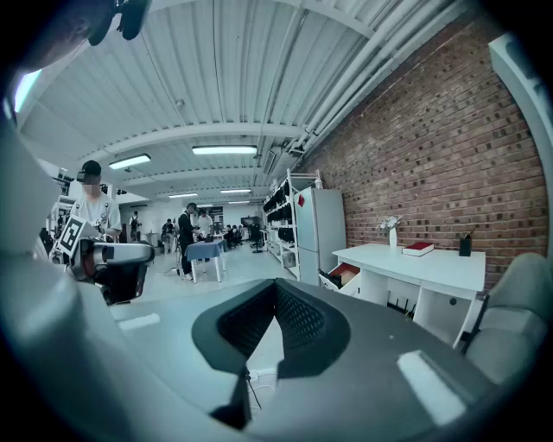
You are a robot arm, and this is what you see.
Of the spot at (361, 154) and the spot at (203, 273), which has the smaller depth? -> the spot at (361, 154)
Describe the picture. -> A fisheye view past a dark gripper shows a bright workshop with a brick wall, a white desk, shelves and several people.
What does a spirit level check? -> It checks whether a surface is perfectly horizontal or vertical.
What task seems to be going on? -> A robot gripper is open in a workshop while people work nearby, but it isn't holding anything yet.
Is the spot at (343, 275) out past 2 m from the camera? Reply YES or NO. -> NO
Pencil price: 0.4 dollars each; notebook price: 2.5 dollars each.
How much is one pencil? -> 0.4 dollars
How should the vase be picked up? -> Gently, around its body, keeping it upright
